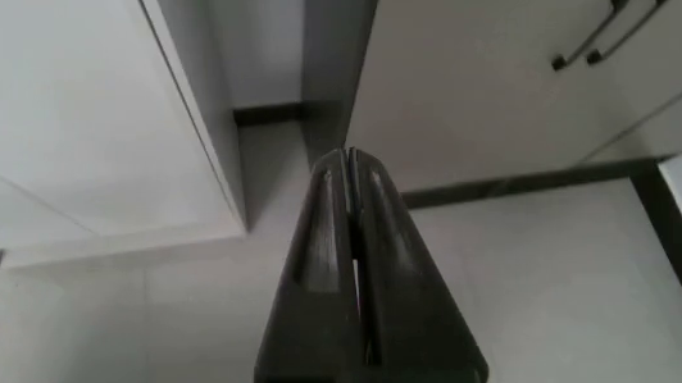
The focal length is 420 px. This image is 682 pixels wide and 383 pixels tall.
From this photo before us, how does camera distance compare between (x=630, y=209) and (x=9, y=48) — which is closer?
(x=9, y=48)

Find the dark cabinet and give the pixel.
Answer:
(513, 72)

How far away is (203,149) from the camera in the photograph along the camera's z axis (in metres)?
0.630

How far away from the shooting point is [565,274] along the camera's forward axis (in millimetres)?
1159

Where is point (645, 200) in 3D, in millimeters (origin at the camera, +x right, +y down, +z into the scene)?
(879, 25, 1255)

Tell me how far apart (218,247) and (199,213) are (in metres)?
0.147

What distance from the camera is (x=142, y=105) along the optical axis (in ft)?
1.609

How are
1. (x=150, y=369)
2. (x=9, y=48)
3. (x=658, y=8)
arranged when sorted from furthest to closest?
1. (x=150, y=369)
2. (x=658, y=8)
3. (x=9, y=48)

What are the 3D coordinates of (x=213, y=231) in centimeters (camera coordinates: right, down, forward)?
(-31.6, 9.7, 102.4)

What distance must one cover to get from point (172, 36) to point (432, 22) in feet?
0.958

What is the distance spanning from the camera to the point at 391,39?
50.2cm

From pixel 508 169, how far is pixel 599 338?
1.670ft

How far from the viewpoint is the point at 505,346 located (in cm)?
107.7

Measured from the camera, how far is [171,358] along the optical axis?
0.951m

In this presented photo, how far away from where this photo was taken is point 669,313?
1173 millimetres

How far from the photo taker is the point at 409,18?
477 millimetres

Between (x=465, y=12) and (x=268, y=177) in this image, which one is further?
(x=268, y=177)

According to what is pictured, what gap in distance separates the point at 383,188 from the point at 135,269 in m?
1.029
